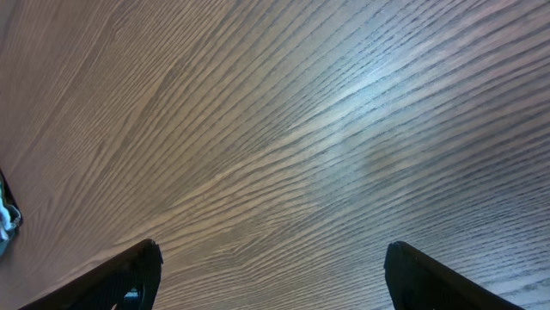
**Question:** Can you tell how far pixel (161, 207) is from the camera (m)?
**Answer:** 0.330 meters

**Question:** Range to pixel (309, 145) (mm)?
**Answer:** 232 millimeters

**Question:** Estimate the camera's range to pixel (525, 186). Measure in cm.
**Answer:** 17.2 centimeters

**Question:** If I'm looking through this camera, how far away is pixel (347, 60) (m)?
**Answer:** 0.207 meters

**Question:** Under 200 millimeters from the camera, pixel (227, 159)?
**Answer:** no

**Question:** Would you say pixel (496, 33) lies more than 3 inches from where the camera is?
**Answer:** yes

